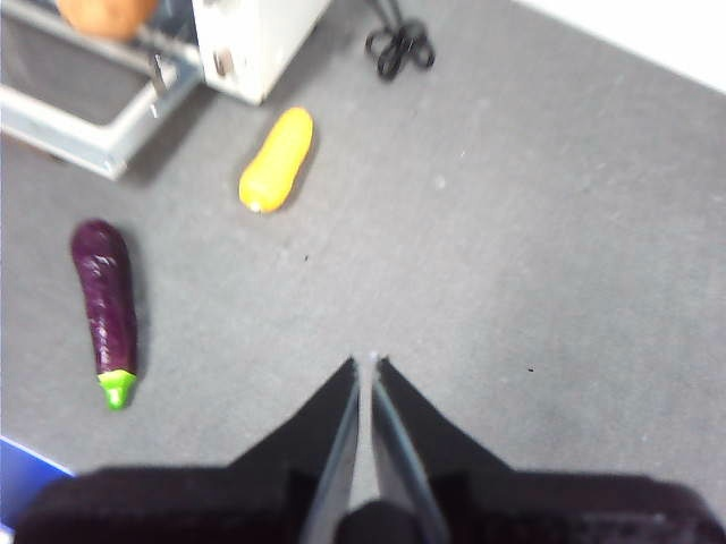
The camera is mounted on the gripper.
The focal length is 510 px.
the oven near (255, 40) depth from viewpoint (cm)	48
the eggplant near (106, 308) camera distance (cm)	42
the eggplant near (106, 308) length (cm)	16
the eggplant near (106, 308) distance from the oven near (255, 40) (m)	0.27
